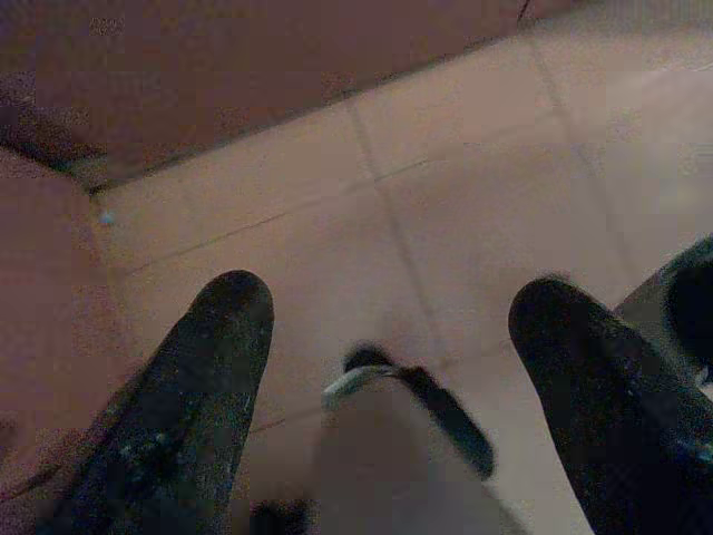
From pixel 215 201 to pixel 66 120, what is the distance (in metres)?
0.206

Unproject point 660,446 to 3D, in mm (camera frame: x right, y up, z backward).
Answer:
(38, -23, -58)

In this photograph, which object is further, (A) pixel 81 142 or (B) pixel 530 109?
(B) pixel 530 109

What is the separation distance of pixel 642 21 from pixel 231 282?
75.6cm

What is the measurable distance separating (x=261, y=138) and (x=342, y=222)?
17.3 cm

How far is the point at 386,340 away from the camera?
62.1cm

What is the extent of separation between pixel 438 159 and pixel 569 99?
200 millimetres

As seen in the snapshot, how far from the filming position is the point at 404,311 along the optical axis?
0.621m

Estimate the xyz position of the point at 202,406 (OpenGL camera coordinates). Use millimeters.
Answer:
(-22, -19, -62)

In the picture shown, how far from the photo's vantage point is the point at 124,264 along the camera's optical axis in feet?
2.153

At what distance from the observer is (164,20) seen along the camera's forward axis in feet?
1.308

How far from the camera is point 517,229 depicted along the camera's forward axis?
61.7cm

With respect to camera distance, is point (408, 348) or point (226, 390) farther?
point (408, 348)

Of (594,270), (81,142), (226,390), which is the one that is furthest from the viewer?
(594,270)

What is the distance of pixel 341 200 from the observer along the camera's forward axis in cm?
63.9

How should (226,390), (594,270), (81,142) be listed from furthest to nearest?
1. (594,270)
2. (81,142)
3. (226,390)

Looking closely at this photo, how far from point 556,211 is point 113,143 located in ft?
1.947

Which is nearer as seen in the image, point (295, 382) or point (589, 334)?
point (589, 334)

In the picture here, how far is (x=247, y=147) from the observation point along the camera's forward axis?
2.148ft

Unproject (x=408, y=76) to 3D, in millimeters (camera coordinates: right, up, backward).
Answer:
(65, 270, -641)

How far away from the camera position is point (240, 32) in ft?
1.463

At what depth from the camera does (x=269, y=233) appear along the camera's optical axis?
2.108 feet

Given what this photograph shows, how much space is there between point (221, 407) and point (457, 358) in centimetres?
57.1
